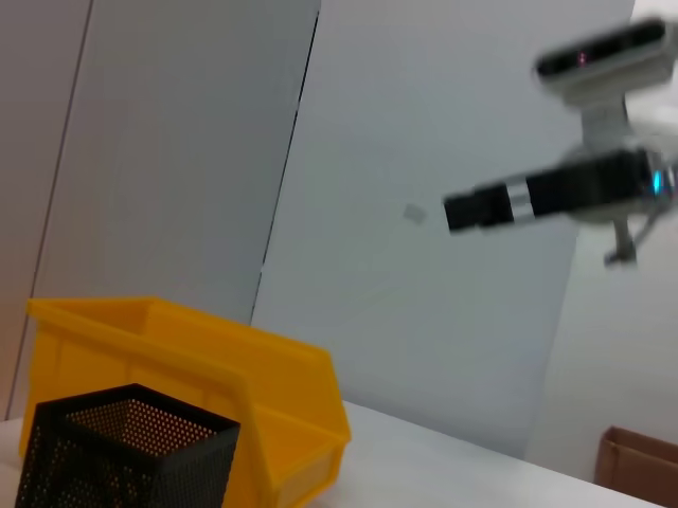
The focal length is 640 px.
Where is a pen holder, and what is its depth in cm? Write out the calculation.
Pixel: (128, 450)
Edges: (29, 446), (236, 446)
Size in pixels = 236 - 29 = 207 px
Physical size: about 9.8 cm
Depth = focal length * physical size / size in pixels = 640 * 9.8 / 207 = 30.3 cm
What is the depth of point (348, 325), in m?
0.90
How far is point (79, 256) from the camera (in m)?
0.58
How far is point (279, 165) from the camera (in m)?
0.91
